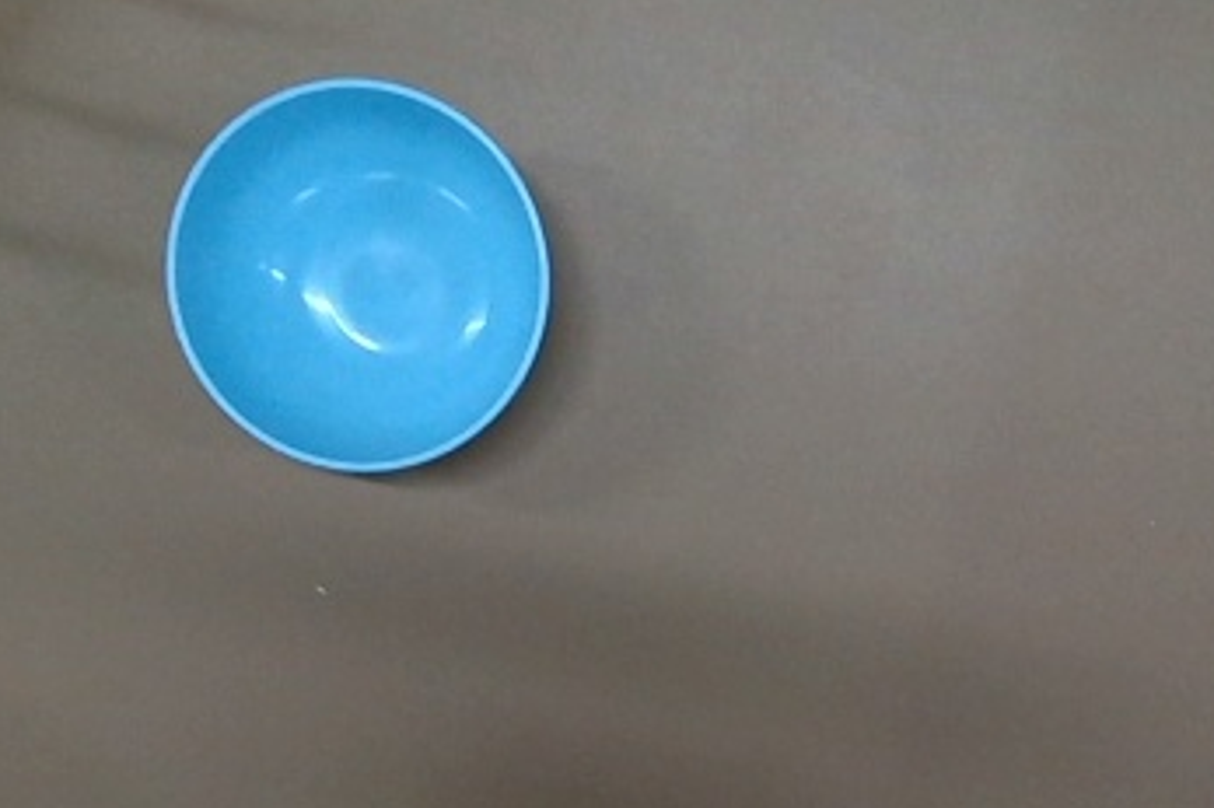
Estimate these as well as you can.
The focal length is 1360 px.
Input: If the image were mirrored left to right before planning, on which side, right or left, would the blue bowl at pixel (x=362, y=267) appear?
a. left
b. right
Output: b.
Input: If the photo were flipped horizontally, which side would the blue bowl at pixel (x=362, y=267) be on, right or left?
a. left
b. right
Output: b.
